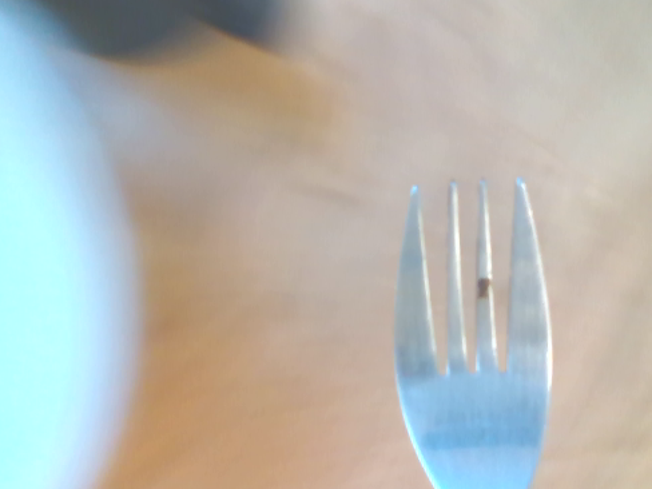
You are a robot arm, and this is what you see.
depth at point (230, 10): 8.7 in.
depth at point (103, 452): 8.9 in.
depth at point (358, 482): 9.9 in.
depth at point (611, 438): 10.8 in.
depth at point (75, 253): 8.6 in.
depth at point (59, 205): 8.6 in.
